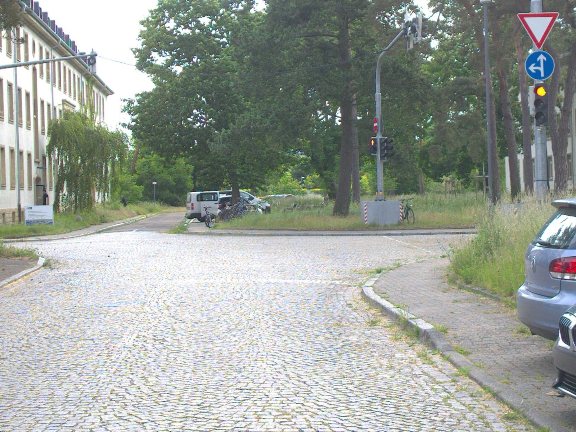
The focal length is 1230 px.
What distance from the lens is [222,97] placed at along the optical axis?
6778 cm

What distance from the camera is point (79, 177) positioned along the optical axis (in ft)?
251

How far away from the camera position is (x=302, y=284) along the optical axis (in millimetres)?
20985

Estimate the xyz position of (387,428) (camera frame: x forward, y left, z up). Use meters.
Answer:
(8.24, -0.66, -1.41)

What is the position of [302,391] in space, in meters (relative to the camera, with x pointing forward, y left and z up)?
(9.50, -0.11, -1.35)

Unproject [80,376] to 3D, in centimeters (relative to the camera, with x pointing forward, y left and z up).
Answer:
(1072, 181, -139)

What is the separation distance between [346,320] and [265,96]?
124 ft

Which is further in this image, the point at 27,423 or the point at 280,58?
the point at 280,58

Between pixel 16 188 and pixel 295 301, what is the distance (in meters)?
47.3

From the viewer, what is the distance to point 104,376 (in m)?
10.6

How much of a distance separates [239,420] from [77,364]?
11.0 feet

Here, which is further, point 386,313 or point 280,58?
point 280,58

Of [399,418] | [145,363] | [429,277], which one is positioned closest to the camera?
[399,418]

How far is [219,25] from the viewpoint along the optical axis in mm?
65957

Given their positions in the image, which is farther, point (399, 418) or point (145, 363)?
point (145, 363)

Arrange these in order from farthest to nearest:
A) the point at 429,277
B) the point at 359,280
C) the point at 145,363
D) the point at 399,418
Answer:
the point at 359,280 > the point at 429,277 > the point at 145,363 > the point at 399,418

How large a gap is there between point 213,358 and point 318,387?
6.83ft

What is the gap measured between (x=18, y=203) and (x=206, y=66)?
1222cm

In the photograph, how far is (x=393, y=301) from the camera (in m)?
16.6

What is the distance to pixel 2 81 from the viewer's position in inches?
2347

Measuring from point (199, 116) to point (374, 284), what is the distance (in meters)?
46.8

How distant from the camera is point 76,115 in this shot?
77.8m

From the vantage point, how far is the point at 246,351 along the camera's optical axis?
12.2 metres
